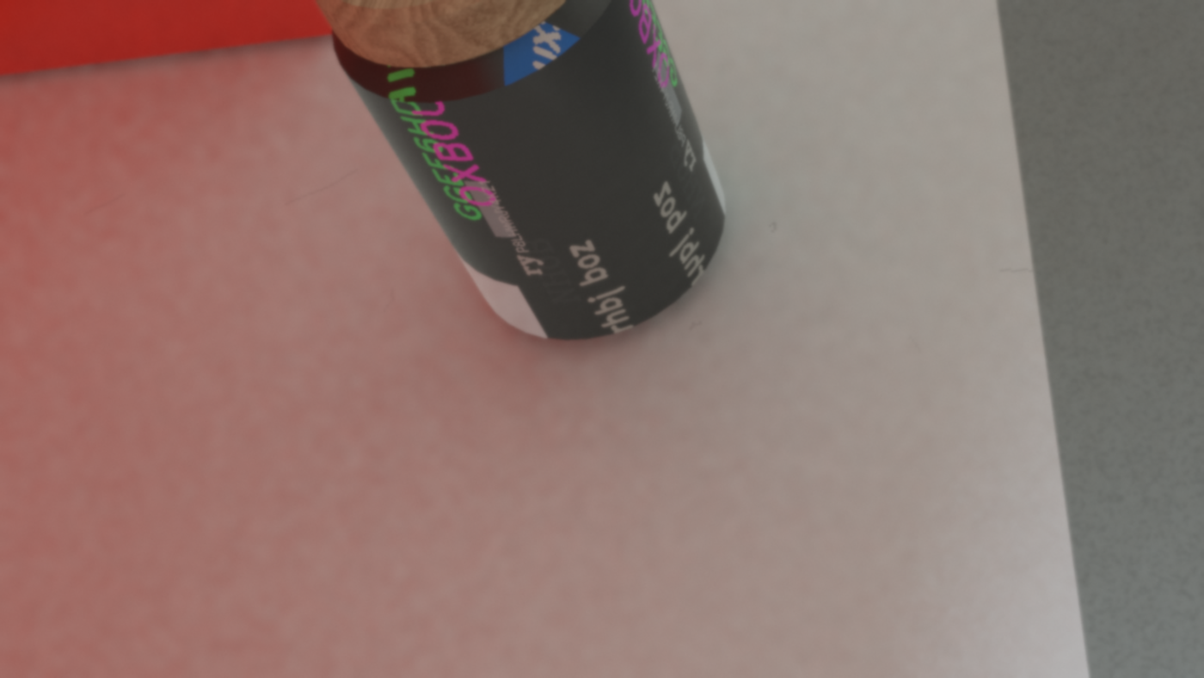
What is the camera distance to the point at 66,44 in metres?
0.46

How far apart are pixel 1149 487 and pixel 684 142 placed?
70.0 cm

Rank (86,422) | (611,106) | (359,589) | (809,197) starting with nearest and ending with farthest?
(611,106) → (359,589) → (809,197) → (86,422)

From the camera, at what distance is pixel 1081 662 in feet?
0.88

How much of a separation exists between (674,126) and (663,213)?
0.02 meters

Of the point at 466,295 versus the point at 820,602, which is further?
the point at 466,295

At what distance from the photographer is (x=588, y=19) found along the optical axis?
277 mm

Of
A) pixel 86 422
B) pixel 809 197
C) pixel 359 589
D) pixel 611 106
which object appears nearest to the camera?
pixel 611 106

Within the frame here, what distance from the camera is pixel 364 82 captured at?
28.7 cm

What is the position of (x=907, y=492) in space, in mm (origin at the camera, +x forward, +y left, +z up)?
(299, -62, -31)

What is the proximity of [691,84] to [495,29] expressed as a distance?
0.12 meters

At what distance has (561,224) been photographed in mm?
307

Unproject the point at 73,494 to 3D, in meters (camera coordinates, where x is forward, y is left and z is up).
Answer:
(0.369, 0.132, -0.039)

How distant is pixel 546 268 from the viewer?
12.54 inches

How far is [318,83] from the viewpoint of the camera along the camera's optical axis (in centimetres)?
43.2

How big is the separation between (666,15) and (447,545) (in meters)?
0.16

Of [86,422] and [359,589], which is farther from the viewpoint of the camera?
[86,422]

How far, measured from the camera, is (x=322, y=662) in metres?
0.32

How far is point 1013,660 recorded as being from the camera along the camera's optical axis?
0.27 metres

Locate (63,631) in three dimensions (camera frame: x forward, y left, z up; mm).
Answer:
(345, 126, -69)

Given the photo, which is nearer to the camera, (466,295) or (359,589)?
(359,589)

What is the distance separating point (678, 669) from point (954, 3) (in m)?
0.19

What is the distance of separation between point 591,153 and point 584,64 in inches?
0.83
